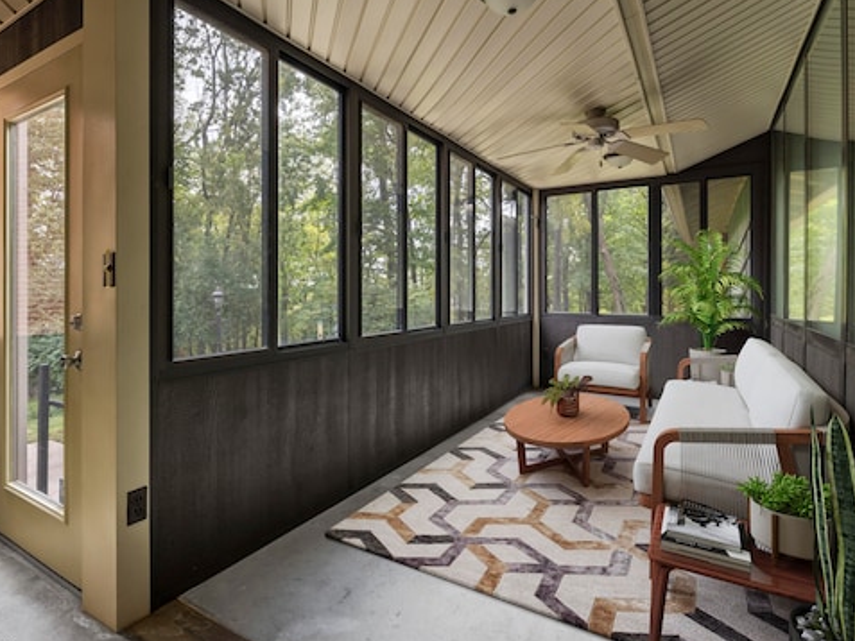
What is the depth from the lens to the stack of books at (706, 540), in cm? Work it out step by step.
Edge pixels: (660, 531), (751, 556)
Physical span parallel to the image plane: about 31.2 cm
Span in pixels = sqrt((751 - 660)^2 + (556 - 531)^2) = 94 px
Focal length: about 510 px
Depth = focal length * physical span / span in pixels = 510 * 31.2 / 94 = 169.3 cm
